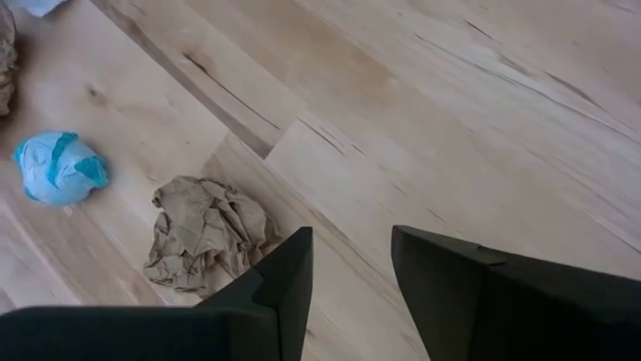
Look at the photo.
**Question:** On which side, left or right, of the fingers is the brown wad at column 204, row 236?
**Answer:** Left.

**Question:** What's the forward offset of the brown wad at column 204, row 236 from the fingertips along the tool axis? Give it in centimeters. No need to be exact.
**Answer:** Approximately 7 cm.

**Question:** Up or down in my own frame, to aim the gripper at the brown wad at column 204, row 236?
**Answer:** Down.

